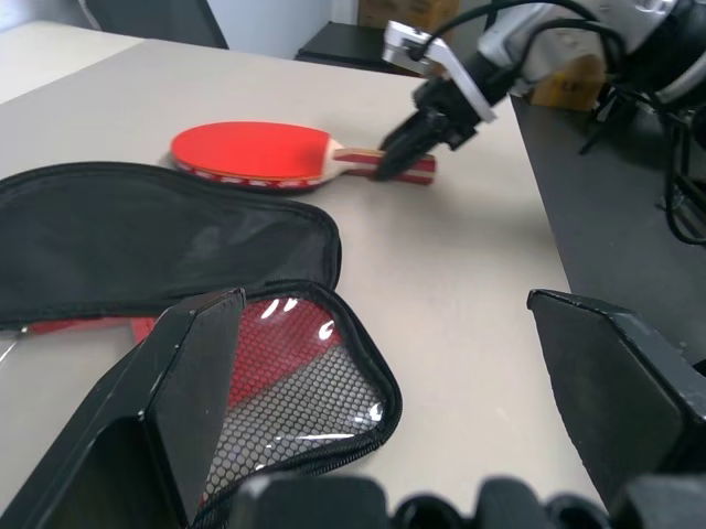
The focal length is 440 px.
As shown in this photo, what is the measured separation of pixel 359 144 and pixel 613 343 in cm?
42.7

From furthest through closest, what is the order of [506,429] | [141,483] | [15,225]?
1. [15,225]
2. [506,429]
3. [141,483]

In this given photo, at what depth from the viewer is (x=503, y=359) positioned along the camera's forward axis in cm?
26.9

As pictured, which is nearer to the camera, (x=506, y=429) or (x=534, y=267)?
(x=506, y=429)

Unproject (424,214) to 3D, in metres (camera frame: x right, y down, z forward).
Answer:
(0.062, -0.046, 0.382)

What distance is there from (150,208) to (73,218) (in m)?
0.055

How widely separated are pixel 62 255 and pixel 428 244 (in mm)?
268

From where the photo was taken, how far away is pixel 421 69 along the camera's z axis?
1.171ft

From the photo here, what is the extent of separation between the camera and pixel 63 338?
0.826 ft

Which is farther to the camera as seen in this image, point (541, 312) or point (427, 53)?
point (427, 53)

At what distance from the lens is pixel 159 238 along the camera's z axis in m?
0.319

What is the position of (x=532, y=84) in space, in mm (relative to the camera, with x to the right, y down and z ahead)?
(138, -141, 332)

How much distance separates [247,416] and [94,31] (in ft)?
2.777

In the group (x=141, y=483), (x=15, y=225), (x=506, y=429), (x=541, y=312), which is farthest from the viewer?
(x=15, y=225)

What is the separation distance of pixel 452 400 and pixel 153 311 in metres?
0.180

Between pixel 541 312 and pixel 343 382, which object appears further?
pixel 343 382

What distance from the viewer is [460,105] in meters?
0.350

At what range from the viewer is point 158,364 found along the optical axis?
6.4 cm

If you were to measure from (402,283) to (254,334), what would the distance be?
115 mm

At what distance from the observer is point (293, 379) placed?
0.235m

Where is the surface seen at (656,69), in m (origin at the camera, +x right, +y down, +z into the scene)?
(0.212, -0.138, 0.298)

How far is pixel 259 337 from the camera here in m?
0.251

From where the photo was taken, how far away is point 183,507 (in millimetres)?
65
